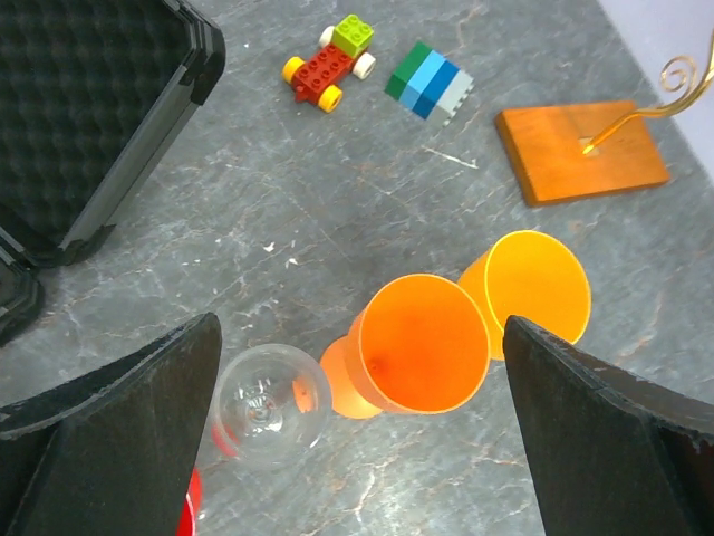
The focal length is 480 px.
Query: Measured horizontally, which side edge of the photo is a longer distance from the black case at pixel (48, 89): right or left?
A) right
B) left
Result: A)
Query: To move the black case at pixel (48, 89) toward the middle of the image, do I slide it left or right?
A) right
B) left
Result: A)
